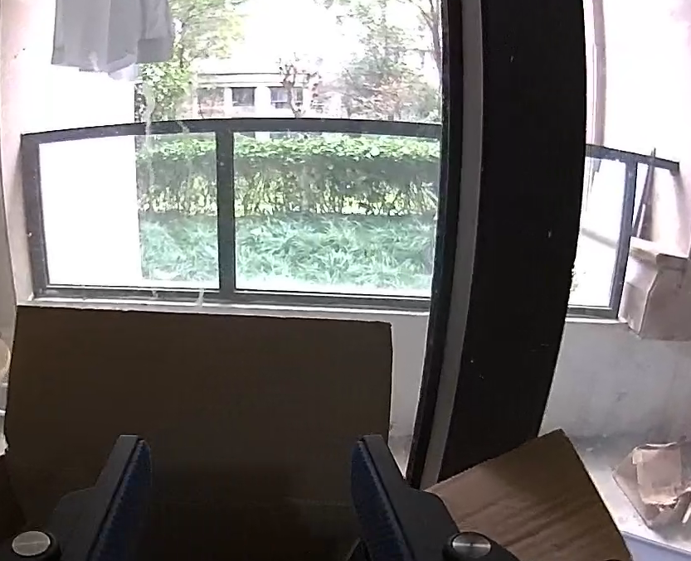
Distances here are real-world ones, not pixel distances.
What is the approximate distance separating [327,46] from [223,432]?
5.018ft

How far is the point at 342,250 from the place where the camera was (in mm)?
1763

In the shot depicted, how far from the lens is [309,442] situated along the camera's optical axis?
0.983ft

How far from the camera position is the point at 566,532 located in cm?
19.7

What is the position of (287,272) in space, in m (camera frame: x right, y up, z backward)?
(-0.202, 0.029, -1.777)

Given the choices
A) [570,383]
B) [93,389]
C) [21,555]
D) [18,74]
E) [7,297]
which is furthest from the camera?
[570,383]

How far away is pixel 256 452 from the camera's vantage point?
0.297 metres

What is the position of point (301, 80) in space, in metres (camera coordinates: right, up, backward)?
(-0.125, 0.659, -1.592)

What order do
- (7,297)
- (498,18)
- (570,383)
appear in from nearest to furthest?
(498,18) → (7,297) → (570,383)

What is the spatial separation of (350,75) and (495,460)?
1540mm

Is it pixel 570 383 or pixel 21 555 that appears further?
pixel 570 383

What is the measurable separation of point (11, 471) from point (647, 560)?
493 millimetres

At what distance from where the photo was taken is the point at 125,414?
0.299 meters

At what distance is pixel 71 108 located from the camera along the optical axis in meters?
1.572

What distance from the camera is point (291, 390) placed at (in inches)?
12.10

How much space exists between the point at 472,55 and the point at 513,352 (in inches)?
6.65

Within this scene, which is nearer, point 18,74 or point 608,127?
point 18,74

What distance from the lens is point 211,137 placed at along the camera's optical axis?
1.629m

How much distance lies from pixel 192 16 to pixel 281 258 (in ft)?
2.931

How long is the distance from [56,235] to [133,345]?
1.713 metres

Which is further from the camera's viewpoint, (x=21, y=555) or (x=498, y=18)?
(x=498, y=18)

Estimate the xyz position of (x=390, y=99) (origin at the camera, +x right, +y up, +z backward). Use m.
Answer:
(0.164, 0.598, -1.627)

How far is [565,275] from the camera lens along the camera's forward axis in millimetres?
276
